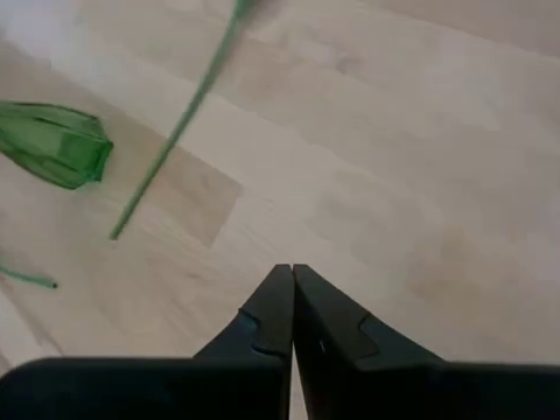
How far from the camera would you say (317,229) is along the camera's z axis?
0.228 meters

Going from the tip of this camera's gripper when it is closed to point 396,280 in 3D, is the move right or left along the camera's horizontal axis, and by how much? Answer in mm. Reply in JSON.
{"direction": "right", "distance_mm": 59}

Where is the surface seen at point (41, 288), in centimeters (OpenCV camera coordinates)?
(-20.3, 6.7, 30.5)

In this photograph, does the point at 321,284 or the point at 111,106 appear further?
the point at 111,106

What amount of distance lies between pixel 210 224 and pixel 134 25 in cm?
19.3

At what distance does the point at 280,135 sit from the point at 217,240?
8.2 centimetres

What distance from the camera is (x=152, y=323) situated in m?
0.260

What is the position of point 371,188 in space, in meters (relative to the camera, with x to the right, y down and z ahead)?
(0.053, -0.012, 0.221)

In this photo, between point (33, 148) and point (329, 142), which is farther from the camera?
point (33, 148)

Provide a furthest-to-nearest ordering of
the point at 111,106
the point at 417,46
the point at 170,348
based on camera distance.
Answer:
the point at 111,106 → the point at 170,348 → the point at 417,46

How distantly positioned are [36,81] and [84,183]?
5.37 inches

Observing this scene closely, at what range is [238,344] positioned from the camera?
0.060 meters

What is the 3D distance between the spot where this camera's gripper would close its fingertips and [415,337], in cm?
12.3

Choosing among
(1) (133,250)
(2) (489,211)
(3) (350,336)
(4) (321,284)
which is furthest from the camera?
(1) (133,250)

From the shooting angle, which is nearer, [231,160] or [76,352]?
[231,160]

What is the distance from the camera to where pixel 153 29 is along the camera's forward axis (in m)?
0.304

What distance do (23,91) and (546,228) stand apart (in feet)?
1.432

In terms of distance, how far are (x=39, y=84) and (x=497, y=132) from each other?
38.5cm

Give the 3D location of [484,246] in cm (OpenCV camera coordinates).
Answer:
(10.4, 1.9, 19.6)

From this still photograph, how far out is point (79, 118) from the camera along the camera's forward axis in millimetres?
287

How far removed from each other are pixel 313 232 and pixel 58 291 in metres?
0.220

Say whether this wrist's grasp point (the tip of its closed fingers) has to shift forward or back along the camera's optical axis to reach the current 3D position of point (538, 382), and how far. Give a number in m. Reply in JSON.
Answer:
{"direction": "back", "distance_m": 0.074}

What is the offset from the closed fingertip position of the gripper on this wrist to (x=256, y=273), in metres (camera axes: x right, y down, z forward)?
(-0.020, 0.021, 0.129)

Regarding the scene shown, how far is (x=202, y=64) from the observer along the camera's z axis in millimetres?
280

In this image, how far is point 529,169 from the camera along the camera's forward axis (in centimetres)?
19.4

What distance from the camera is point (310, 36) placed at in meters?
0.251

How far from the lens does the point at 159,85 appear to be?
0.958 feet
